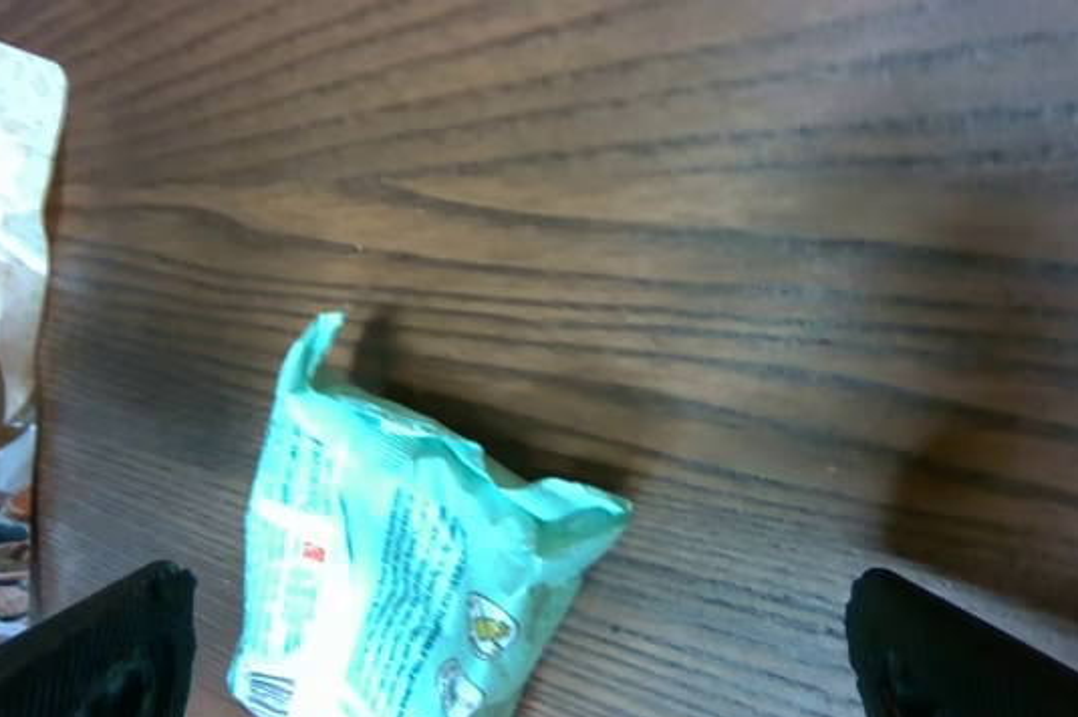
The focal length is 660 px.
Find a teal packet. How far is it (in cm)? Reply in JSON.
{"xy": [418, 554], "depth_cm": 12.1}
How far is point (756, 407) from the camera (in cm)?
11.2
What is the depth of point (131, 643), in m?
0.080
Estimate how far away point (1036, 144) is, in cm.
8.8
